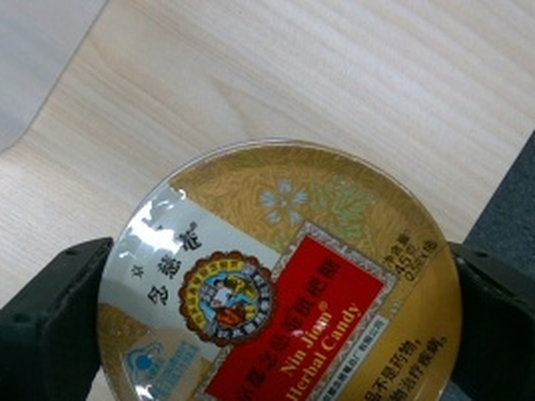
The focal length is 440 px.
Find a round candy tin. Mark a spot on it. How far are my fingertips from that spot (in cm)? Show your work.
Where the fingertips would meet: pixel (267, 264), depth ≈ 11.2 cm
Round candy tin: pixel (278, 298), depth ≈ 7.0 cm
Forward = object depth - fingertip depth = 7.0 - 11.2 = -4.2 cm
Right of the fingertips ≈ -0.2 cm
Down from the fingertips ≈ 0.3 cm
Straight-line distance = √(forward² + right² + down²) = √((-4.2)² + (-0.2)² + 0.3²) = 4.2 cm
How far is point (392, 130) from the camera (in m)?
0.208
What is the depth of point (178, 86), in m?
0.200
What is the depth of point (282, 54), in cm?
20.2
